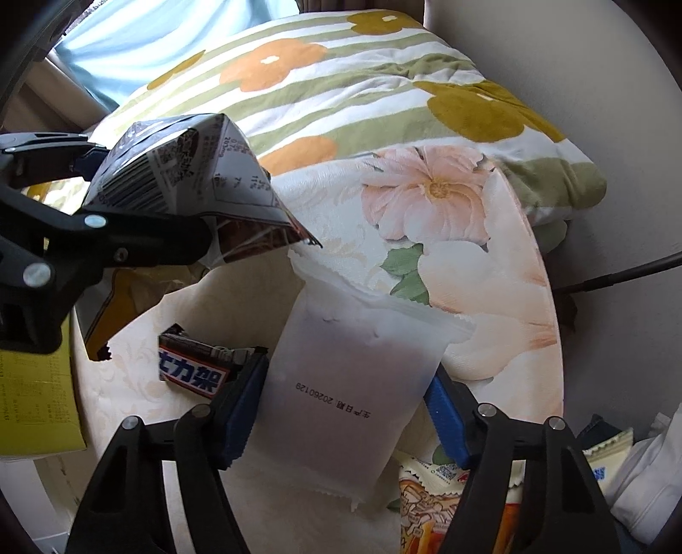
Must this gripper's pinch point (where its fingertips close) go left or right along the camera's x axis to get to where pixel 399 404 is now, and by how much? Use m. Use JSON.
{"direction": "right", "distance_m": 0.021}

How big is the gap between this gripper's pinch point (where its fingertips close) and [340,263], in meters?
0.05

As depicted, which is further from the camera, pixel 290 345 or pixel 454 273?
pixel 454 273

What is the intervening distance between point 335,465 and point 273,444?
0.03m

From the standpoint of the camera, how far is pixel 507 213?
0.422ft

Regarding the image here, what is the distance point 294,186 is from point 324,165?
0.99 inches

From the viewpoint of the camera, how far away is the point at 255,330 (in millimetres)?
140

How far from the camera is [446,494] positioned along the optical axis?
0.265ft

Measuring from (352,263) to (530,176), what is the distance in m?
0.33

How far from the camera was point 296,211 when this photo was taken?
15.6cm

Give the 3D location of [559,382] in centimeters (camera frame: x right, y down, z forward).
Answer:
(11.3, 4.7, 9.5)

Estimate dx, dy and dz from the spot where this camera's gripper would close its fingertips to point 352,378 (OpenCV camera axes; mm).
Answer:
(3, -4, -35)

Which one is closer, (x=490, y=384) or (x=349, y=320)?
(x=349, y=320)

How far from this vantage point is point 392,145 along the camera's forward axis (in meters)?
0.31

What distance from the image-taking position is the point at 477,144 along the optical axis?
0.973ft

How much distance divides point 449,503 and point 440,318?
8.0 cm

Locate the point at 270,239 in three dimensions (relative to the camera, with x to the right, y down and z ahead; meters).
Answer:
(-0.024, -0.018, 0.087)

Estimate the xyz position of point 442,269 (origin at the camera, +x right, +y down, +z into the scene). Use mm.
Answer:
(56, -12, 137)

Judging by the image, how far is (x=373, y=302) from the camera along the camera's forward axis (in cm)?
10.1

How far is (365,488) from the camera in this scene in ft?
0.31

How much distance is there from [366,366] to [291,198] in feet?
0.38

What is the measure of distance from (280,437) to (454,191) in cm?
16.3

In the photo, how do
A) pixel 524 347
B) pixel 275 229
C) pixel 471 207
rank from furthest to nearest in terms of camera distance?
pixel 471 207, pixel 524 347, pixel 275 229

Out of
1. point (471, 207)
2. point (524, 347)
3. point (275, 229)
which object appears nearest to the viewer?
point (275, 229)

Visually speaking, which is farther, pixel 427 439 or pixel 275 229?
pixel 427 439

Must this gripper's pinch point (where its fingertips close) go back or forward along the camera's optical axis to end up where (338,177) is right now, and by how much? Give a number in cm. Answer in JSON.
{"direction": "forward", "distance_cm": 2.8}

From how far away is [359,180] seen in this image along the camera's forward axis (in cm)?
15.5
